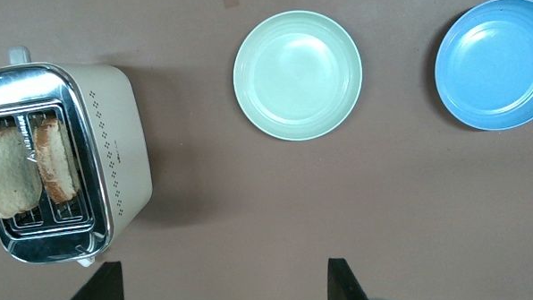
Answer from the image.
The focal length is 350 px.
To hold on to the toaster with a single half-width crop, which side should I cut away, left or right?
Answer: Right
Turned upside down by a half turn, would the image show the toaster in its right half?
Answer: Yes
